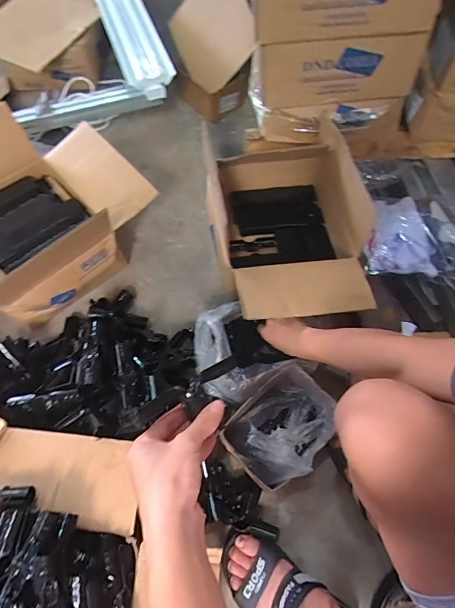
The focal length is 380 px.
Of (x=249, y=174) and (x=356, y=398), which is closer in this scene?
(x=356, y=398)

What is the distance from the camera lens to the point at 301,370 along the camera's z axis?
2.420 feet

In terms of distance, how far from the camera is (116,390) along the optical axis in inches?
26.05

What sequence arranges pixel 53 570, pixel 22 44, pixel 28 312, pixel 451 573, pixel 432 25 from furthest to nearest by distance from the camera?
pixel 22 44
pixel 28 312
pixel 432 25
pixel 53 570
pixel 451 573

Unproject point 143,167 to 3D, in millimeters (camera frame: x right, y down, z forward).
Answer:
(-246, -398, 1104)

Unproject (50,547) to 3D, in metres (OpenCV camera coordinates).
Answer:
(-0.237, 0.326, 0.507)

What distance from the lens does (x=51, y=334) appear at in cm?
87.4

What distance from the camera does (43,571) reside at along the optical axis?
1.598 ft

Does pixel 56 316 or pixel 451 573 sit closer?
pixel 451 573

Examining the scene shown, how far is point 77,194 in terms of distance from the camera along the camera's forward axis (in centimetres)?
88.2

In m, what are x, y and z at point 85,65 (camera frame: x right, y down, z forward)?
(-0.419, -0.706, 1.119)

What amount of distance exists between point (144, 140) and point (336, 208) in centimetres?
59.2

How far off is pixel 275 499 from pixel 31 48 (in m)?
1.35

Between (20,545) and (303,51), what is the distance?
921mm

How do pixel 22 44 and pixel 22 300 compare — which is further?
pixel 22 44

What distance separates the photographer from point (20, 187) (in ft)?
3.01

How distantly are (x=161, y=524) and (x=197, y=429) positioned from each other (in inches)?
3.46

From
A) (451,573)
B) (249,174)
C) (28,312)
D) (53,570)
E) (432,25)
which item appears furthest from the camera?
(249,174)

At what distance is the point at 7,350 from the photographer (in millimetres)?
747

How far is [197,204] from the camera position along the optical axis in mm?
1024

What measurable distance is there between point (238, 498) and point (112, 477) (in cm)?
24.0

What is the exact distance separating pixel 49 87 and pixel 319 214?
2.987 feet

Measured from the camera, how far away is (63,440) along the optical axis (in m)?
0.63
